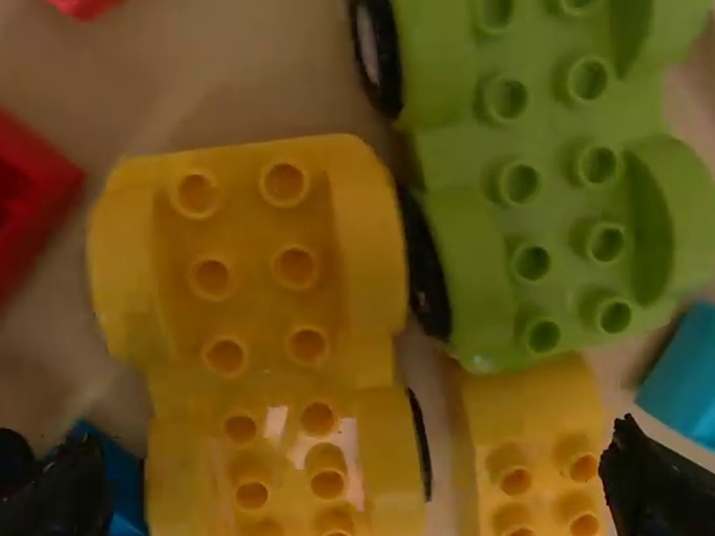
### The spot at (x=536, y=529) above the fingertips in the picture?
No.

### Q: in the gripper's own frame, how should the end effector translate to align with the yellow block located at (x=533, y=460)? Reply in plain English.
To center the yellow block located at (x=533, y=460) on the tool axis, the gripper moves 0.043 metres right and 0.018 metres down.

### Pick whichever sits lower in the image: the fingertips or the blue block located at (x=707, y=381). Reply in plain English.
The fingertips are lower in the image.

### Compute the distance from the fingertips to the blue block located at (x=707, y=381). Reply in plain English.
The blue block located at (x=707, y=381) sits 0.093 metres from the gripper's fingertips.

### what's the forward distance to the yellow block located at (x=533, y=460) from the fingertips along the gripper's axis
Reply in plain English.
Ignoring sideways offset, the yellow block located at (x=533, y=460) is ahead of the fingertips along the tool axis by 0.017 metres.

